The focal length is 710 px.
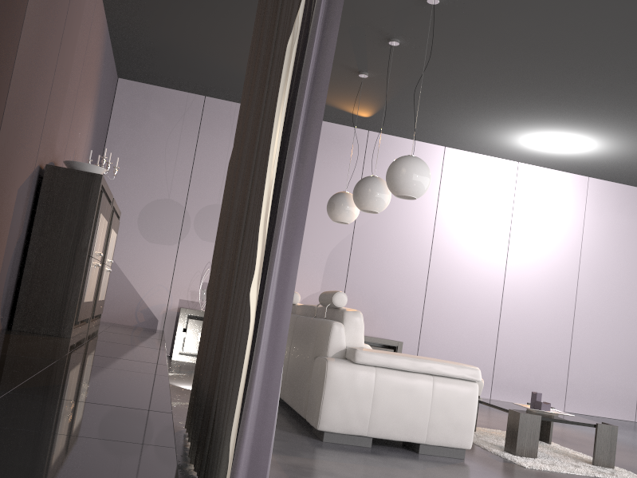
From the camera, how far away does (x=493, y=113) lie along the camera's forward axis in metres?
7.25

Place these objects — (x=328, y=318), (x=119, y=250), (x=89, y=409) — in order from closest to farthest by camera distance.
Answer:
(x=89, y=409) < (x=328, y=318) < (x=119, y=250)

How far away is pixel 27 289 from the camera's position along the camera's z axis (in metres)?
4.46

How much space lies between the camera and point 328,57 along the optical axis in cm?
246

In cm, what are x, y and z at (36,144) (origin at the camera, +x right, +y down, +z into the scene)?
(-174, -58, 431)

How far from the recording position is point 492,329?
28.6ft

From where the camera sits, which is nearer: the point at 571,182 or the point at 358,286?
the point at 358,286

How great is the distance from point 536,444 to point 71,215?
3.31 m

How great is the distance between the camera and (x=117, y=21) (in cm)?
627

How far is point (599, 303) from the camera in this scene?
9076 mm

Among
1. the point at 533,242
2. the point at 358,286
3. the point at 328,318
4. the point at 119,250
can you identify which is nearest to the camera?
the point at 328,318

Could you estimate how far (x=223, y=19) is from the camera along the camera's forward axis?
19.3 ft

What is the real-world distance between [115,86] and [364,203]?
3882 mm

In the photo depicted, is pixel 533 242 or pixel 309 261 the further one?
pixel 533 242

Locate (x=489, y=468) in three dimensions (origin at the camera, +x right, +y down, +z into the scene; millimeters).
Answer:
(953, 1272, 3971)

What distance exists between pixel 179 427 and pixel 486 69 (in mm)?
4071

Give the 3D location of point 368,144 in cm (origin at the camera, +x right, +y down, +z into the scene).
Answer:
(61, -114, 857)

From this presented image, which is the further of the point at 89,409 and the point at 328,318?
the point at 328,318

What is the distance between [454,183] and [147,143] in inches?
147

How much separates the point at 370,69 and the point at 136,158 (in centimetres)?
299

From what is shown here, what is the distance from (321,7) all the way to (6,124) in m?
1.92

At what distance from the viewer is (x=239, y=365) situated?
1.95m

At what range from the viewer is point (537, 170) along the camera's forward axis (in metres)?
9.04
